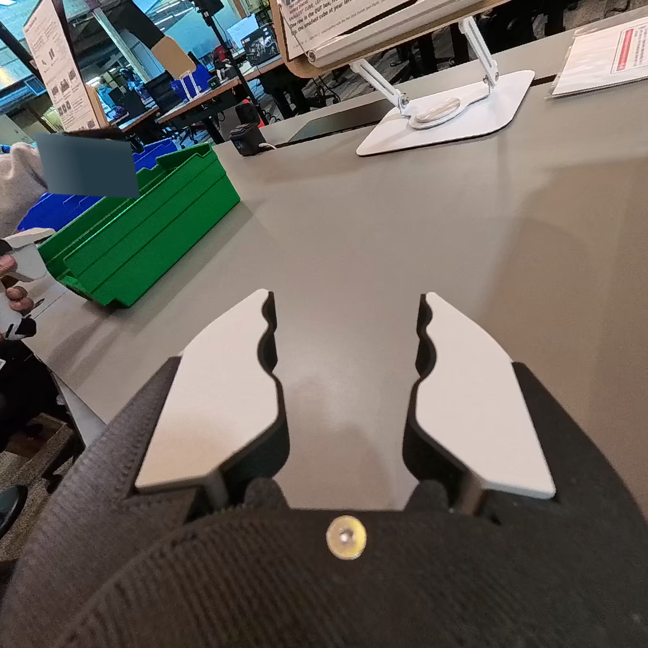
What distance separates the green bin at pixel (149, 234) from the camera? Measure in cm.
Around 49.8 centimetres
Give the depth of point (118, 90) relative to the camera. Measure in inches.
Around 175.2 inches
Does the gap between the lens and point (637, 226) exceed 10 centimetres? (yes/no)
Yes
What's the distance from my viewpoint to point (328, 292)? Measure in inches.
Around 12.5 inches
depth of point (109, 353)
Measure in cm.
Around 44.6 centimetres
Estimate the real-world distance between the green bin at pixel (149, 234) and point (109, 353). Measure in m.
Around 0.178 metres
